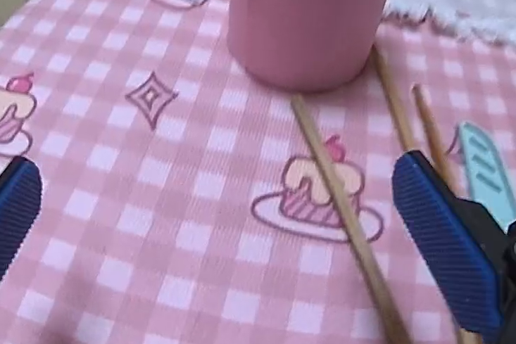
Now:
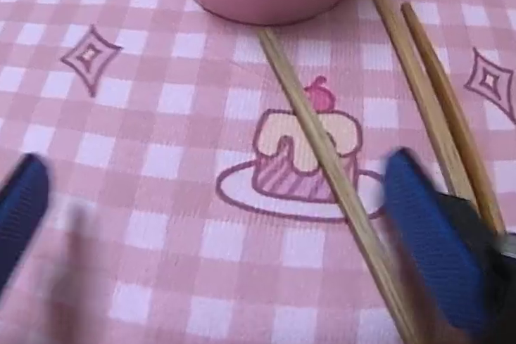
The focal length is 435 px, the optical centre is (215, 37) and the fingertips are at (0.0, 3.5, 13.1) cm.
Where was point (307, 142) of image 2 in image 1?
[322, 182]
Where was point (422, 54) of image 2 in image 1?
[424, 122]
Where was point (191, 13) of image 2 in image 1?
[235, 74]
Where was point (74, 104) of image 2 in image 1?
[137, 133]
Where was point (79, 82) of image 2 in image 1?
[142, 117]
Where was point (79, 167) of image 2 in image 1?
[140, 183]
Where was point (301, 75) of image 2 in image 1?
[321, 132]
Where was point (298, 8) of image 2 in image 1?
[324, 80]
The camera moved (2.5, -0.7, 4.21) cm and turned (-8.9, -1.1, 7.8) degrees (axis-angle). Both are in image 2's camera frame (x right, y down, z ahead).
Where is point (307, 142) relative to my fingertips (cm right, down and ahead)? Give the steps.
In image 1: (322, 182)
Lens distortion: too large to triangulate
Estimated depth ≈ 13.8 cm
Right of the camera ≈ 3.0 cm
Down from the camera ≈ 3.5 cm
From the fingertips = (right, down, depth) − fingertips = (3.0, 3.5, 13.8) − (0.0, 3.5, 13.1) = (3.0, 0.0, 0.7) cm
Between the fingers? maybe
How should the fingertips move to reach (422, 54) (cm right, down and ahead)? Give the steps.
In image 1: (424, 122)
Lens distortion: too large to triangulate
Estimated depth ≈ 15.4 cm
Right of the camera ≈ 7.9 cm
Down from the camera ≈ 0.7 cm
From the fingertips = (right, down, depth) − fingertips = (7.9, 0.7, 15.4) − (0.0, 3.5, 13.1) = (7.9, -2.8, 2.3) cm
Between the fingers? no
